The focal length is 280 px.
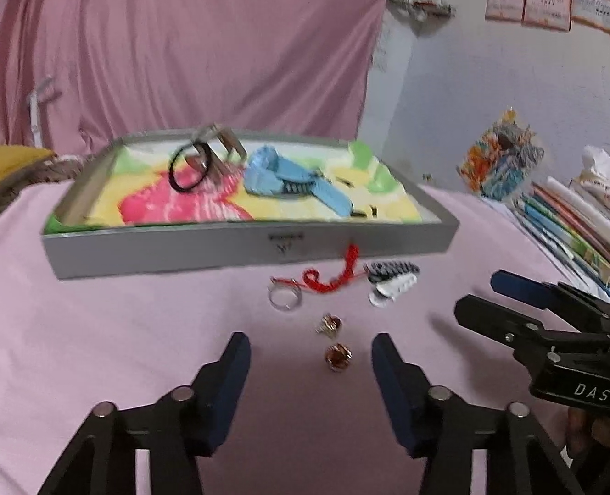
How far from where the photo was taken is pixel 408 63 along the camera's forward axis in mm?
1150

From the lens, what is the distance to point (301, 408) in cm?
11.5

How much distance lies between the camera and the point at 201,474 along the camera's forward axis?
0.262ft

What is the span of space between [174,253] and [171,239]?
12mm

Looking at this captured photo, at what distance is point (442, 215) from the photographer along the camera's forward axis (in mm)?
274

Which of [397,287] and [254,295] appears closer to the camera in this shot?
[254,295]

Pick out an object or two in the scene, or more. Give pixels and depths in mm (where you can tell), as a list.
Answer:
- black hair tie (189,167)
- grey tray (251,249): 179 mm
- blue watch (290,180): 260 mm
- silver ring (284,298)
- red cord (325,286)

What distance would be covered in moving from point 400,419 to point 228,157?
31.7cm

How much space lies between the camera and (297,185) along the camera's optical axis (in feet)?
0.879

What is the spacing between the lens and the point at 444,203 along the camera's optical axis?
0.386 metres

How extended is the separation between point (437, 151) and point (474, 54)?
1.604 feet

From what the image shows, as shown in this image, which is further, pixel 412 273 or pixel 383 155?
pixel 383 155

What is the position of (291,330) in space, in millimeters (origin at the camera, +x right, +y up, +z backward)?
(-8, -46, -153)

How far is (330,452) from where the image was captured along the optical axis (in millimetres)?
99

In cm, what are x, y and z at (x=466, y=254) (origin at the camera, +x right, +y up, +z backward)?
(17.7, -0.5, -27.6)

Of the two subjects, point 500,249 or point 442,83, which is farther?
point 442,83

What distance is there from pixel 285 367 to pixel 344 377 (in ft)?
0.100

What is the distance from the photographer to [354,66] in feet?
3.565
